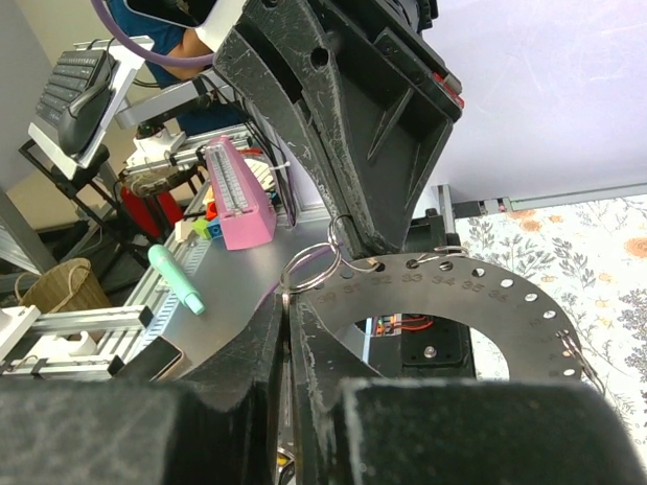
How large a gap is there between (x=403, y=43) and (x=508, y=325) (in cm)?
12.6

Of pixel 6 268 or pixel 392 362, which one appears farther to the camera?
pixel 6 268

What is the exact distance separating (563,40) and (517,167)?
0.210 metres

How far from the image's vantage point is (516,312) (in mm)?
160

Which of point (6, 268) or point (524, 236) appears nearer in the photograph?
point (524, 236)

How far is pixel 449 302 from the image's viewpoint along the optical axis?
164 mm

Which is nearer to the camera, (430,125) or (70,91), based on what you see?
(430,125)

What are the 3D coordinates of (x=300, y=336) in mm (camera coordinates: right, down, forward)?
(-6, 22, 104)

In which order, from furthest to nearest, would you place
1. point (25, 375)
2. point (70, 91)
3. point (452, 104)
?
point (25, 375) > point (70, 91) > point (452, 104)

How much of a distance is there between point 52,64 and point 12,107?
430 millimetres

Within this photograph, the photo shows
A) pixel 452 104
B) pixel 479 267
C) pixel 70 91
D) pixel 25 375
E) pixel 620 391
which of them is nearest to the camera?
pixel 479 267

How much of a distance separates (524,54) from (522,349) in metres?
0.666

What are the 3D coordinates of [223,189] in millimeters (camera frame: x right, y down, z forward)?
(-185, -96, 818)

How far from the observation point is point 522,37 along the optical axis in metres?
0.686

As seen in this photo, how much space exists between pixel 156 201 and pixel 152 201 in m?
0.027

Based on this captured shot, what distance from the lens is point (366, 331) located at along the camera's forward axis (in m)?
0.615

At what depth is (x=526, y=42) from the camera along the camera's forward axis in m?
0.690

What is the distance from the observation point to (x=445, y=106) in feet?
0.661

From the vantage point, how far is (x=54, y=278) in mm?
1969

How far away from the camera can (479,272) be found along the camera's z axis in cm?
15.7

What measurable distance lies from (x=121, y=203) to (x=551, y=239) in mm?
2353

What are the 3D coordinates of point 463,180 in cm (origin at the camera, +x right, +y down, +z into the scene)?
(25.2, -11.3, 84.2)

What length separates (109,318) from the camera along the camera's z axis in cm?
75.6
